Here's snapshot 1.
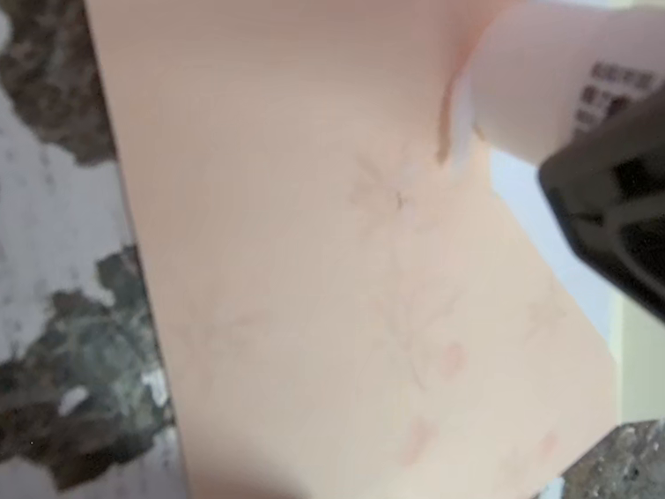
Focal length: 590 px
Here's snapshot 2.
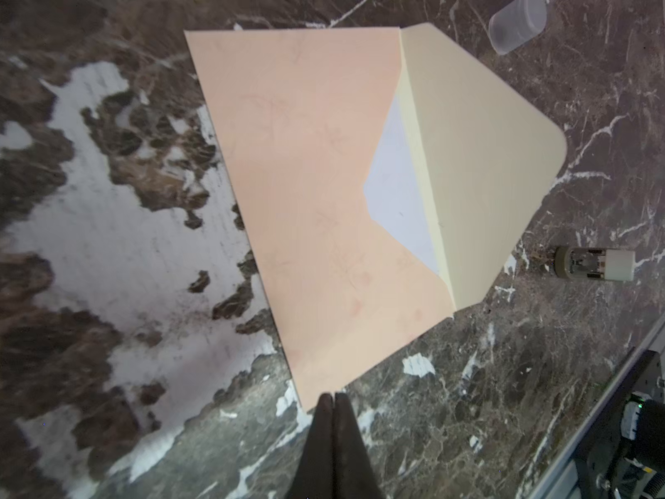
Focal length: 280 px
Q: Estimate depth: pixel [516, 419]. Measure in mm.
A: 220 mm
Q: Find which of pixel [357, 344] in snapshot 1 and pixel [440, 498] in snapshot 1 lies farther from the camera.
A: Pixel [440, 498] in snapshot 1
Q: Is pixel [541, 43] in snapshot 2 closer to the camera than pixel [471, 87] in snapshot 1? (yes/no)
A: No
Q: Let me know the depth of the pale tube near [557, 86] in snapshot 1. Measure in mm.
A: 79 mm
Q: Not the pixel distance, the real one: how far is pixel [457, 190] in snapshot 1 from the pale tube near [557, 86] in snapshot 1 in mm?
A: 29 mm
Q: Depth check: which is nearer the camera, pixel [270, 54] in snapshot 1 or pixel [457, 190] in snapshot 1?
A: Pixel [270, 54] in snapshot 1
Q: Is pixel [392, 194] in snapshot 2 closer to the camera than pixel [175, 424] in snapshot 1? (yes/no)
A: No
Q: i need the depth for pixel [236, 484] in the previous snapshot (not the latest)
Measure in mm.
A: 89 mm
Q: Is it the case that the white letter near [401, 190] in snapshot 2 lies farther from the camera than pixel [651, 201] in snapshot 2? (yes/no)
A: No
